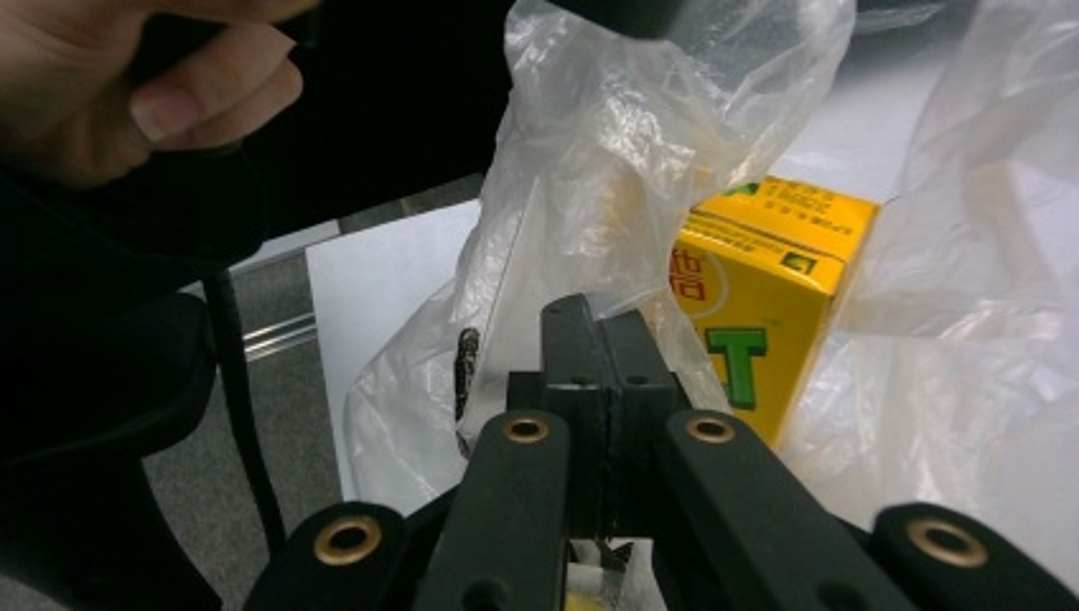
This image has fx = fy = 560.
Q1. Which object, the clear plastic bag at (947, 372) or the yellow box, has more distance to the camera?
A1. clear plastic bag

